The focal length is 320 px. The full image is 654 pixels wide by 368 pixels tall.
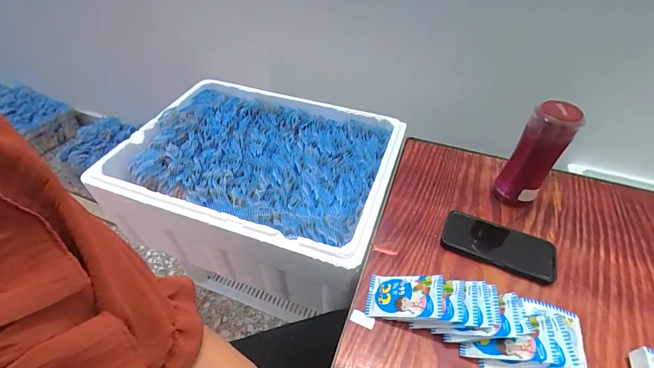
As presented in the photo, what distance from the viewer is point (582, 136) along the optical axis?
0.813 meters

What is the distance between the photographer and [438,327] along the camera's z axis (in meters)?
0.414

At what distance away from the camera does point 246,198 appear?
61.1 cm

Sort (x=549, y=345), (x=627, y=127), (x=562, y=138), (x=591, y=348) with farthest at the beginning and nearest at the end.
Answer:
(x=627, y=127) > (x=562, y=138) > (x=591, y=348) > (x=549, y=345)

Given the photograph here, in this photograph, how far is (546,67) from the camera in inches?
24.70

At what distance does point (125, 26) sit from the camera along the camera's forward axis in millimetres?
1081

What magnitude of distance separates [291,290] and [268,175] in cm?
24.0

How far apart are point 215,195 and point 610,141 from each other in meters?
0.978

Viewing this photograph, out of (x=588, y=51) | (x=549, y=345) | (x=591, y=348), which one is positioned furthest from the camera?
(x=588, y=51)

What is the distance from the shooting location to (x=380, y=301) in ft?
1.467

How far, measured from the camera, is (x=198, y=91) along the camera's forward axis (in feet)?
2.791

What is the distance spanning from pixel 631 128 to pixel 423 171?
57.8 centimetres

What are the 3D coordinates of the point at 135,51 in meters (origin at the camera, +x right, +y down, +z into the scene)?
(-0.701, -0.483, 1.154)

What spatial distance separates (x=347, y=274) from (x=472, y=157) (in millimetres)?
389

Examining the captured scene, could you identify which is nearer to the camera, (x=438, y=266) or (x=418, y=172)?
(x=438, y=266)

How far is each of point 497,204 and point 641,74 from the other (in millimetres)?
460

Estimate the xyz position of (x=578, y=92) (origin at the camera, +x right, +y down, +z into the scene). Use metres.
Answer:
(0.564, -0.204, 0.708)

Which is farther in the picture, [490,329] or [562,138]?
[562,138]

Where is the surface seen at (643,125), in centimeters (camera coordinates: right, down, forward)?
(77.3, -14.3, 77.3)

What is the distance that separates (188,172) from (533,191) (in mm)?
665

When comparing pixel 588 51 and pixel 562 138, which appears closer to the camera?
pixel 562 138

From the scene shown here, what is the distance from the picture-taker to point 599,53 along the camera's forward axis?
628 millimetres

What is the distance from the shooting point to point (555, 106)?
0.478 metres
